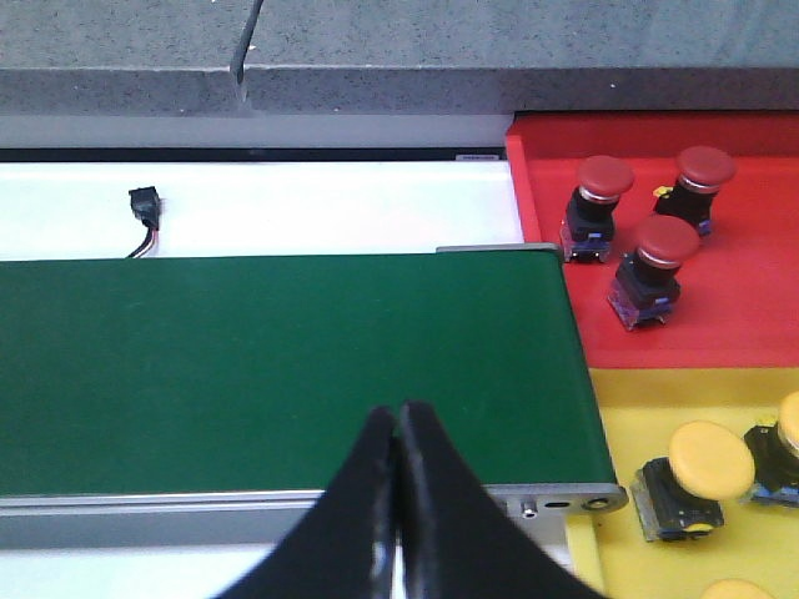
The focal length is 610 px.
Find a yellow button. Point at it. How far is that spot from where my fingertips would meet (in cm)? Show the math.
Where the fingertips would meet: pixel (411, 453), depth ≈ 11.7 cm
Yellow button: pixel (712, 461), depth ≈ 28.4 cm
Forward = object depth − fingertip depth = 28.4 − 11.7 = 16.7 cm
Right of the fingertips ≈ 14.2 cm
Down from the fingertips ≈ 4.9 cm
Distance = √(forward² + right² + down²) = √(16.7² + 14.2² + 4.9²) = 22.5 cm
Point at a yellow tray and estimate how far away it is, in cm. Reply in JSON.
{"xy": [644, 404], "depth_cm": 38.4}
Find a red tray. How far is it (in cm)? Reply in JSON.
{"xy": [737, 312], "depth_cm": 42.9}
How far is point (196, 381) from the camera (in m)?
0.325
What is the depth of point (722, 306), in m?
0.434
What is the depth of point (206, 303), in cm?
35.7
